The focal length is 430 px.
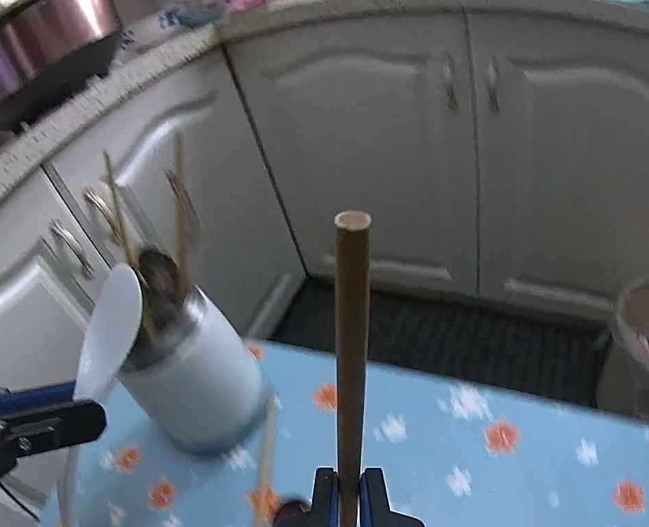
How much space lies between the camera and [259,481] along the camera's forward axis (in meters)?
0.30

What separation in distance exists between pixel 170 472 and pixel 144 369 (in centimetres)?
12.6

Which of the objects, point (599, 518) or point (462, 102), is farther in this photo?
point (462, 102)

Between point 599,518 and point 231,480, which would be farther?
point 231,480

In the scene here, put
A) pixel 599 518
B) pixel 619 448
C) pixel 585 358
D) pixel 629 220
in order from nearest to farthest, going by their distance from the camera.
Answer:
pixel 599 518 < pixel 619 448 < pixel 629 220 < pixel 585 358

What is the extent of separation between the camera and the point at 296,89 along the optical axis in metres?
0.79

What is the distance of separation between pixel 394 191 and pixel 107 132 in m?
0.56

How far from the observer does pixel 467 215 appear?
83.7 cm

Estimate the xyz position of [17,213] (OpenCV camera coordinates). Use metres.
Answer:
(-0.395, -0.094, 0.451)

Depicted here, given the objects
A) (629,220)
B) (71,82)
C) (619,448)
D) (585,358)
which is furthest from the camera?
(585,358)

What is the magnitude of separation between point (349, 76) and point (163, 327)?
61.7 centimetres

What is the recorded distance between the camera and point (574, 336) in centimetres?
89.3

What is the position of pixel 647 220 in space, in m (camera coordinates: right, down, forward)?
(0.593, -0.124, 0.631)

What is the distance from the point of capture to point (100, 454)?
0.36 m

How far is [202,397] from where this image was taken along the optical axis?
291 millimetres

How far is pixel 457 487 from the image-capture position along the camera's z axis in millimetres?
263

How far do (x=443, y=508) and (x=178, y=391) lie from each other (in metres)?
0.21

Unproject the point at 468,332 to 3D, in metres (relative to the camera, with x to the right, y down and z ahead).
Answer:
(0.350, 0.157, 0.980)

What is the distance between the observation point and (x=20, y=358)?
1.509 feet

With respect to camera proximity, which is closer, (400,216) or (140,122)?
(140,122)

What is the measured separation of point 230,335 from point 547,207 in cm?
66.9

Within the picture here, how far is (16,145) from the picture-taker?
424 millimetres

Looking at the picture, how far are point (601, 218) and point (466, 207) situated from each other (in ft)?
0.89
